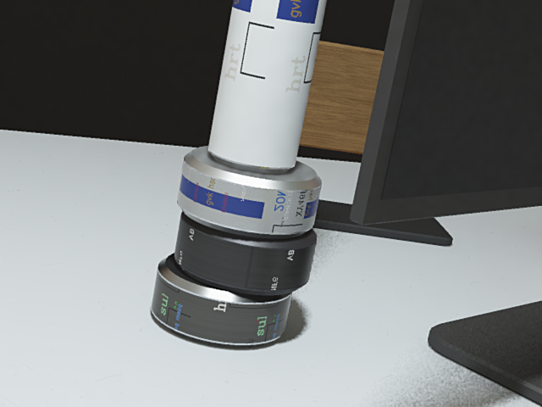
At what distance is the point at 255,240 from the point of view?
616 mm

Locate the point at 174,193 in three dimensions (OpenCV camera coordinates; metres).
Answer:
(-0.085, -0.009, 0.945)

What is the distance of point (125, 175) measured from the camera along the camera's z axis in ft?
3.204

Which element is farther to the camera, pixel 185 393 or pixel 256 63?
pixel 256 63

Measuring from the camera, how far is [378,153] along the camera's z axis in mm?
466

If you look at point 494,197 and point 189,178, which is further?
point 189,178

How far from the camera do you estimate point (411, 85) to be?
46.6 cm

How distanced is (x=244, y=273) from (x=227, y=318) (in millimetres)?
29

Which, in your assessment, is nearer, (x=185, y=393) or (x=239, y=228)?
(x=185, y=393)

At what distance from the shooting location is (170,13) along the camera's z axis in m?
3.714

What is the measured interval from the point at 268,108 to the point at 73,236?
0.238m

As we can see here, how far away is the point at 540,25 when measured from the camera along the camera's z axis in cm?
52.3

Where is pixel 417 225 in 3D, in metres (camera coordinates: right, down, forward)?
(0.133, 0.020, 0.961)

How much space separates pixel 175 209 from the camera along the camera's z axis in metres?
0.899

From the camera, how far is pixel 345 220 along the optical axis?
3.060ft

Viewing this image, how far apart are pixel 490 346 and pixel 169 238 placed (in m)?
0.263

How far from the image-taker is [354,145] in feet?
7.299

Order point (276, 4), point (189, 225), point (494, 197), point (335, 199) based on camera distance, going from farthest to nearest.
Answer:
point (335, 199) > point (189, 225) > point (276, 4) > point (494, 197)

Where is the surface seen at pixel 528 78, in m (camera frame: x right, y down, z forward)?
(0.128, -0.062, 0.530)

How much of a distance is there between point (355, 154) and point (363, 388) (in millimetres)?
3388

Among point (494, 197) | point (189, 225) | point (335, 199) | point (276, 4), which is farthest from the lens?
point (335, 199)

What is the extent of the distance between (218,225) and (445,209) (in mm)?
152

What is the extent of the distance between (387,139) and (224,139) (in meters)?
0.170
